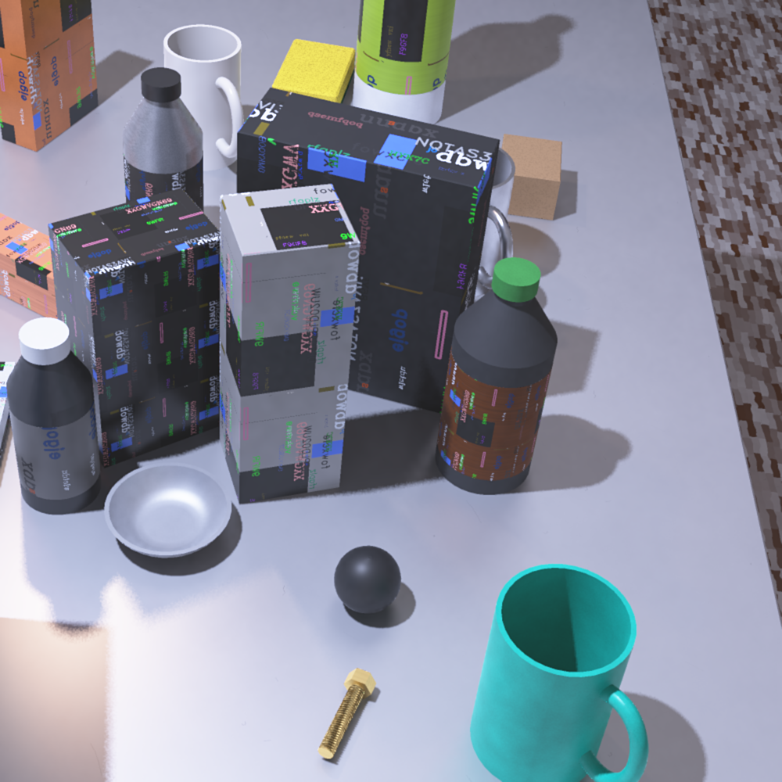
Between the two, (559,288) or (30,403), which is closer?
(30,403)

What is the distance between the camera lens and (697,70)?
3.116 m

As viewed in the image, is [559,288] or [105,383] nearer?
[105,383]

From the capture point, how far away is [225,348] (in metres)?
0.890

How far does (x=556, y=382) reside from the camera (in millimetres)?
1050

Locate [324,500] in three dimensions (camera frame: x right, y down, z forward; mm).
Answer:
(-46, 76, 938)

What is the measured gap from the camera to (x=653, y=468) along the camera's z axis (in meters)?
0.990

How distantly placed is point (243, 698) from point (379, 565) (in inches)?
4.55

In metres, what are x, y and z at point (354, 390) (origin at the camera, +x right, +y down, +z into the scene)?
(-0.027, 0.000, 1.022)

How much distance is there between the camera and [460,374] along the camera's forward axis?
0.899m

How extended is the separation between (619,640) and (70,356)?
0.377m

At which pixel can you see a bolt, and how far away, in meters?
(356,692), 0.810 meters

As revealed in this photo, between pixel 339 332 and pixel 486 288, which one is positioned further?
pixel 486 288

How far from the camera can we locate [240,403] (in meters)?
0.865

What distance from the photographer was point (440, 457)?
961 millimetres

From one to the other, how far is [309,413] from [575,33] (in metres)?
0.762

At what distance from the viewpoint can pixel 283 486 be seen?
930 millimetres

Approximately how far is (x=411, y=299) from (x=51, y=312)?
0.293 metres

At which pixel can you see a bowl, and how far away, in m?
[167,509], 0.914 m
